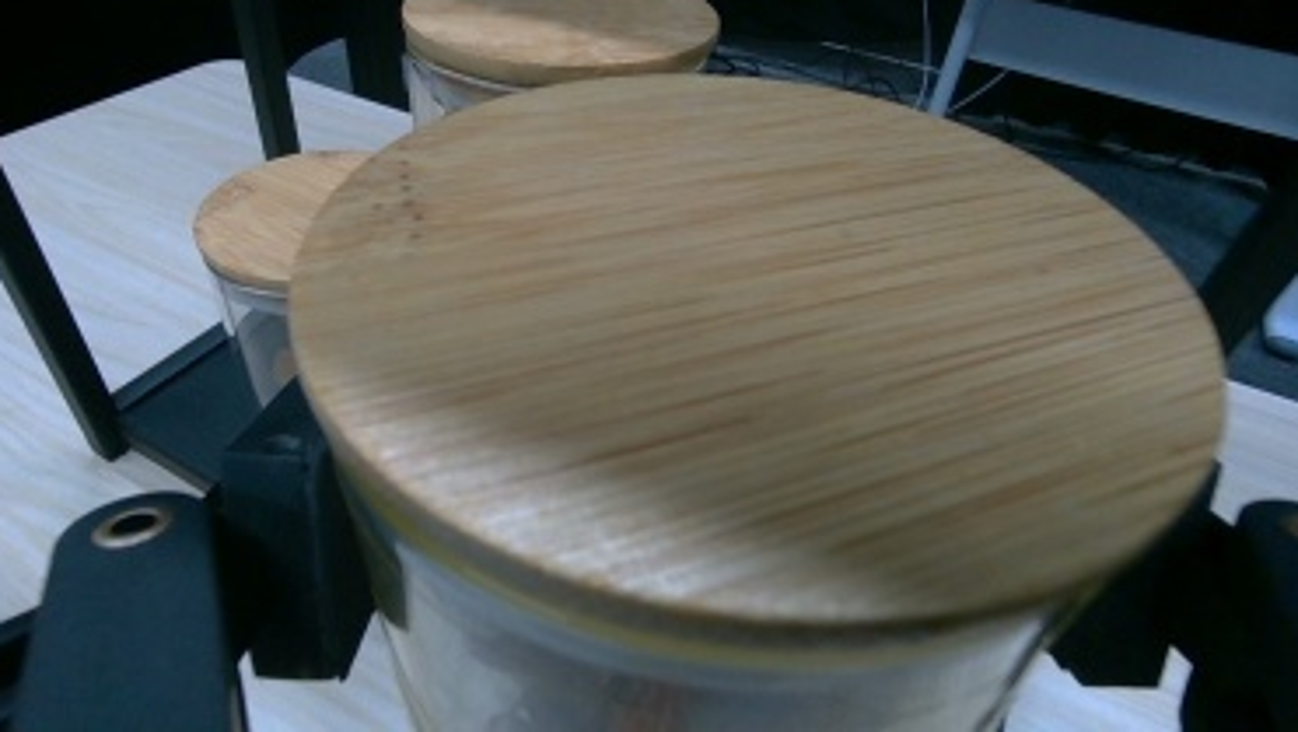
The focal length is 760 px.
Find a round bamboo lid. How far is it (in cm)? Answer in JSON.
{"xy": [760, 351], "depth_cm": 6.3}
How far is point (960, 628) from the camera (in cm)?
4.8
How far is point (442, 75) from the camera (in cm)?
14.6
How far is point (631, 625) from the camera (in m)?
0.049
